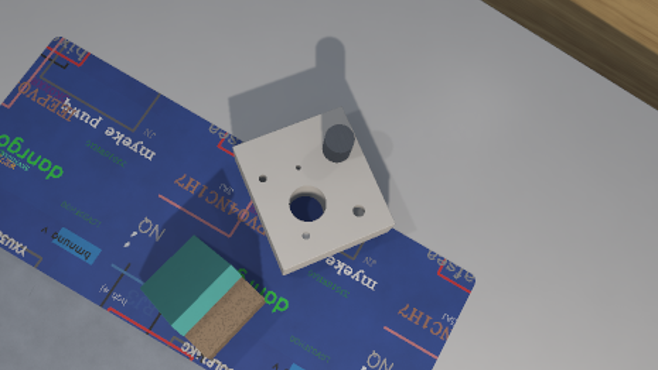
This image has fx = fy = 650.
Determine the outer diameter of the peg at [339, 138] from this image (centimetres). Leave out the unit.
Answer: 3.4
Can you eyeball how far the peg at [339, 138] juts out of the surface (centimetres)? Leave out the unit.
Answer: 3.9
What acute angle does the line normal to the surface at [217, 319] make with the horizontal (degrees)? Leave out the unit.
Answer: 90
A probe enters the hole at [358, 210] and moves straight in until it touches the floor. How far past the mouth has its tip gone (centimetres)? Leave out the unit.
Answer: 1.3
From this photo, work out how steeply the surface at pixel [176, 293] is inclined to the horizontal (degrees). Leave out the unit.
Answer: 49
